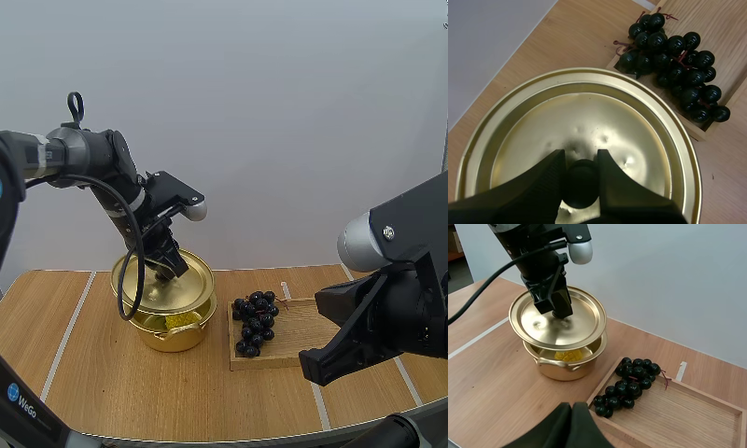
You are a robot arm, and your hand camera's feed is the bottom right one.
Query: Compute the depth of the pineapple at (x=568, y=355) in camera coordinates. Use millimetres.
Result: 426mm.
Query: Measure the point at (x=517, y=394) to the pineapple at (x=568, y=355), straight line. Use millimetres.
Result: 123mm.
Query: Find the real distance, not the image one, between the point at (x=616, y=239) and the point at (x=615, y=356). Use millimetres.
Result: 260mm.
Query: Who's farther from the camera here, the point at (x=481, y=228) or the point at (x=517, y=394)?
Result: The point at (x=481, y=228).
Query: If I'm looking through this camera, how far away is the point at (x=615, y=356) in millimetres?
Result: 539mm.
